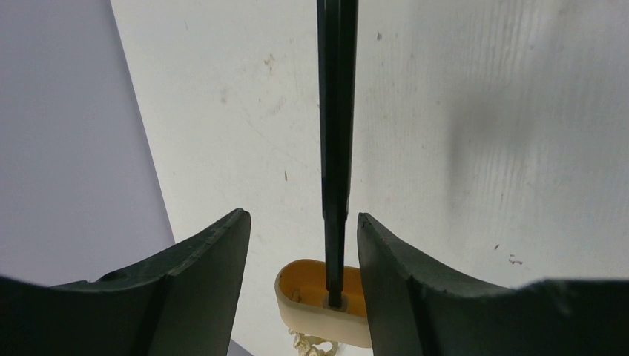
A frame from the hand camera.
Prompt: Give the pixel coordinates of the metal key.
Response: Metal key not visible.

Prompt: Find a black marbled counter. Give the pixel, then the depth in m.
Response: Can't see any black marbled counter.

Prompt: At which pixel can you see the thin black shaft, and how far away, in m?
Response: (337,133), 0.11 m

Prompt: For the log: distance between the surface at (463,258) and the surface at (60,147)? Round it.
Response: 0.58 m.

